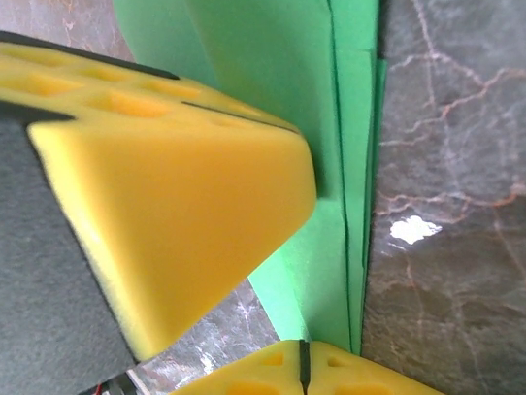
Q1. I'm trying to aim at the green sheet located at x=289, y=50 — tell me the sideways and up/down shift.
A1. Left 0.004m, up 0.070m

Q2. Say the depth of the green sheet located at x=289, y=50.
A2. About 0.064m

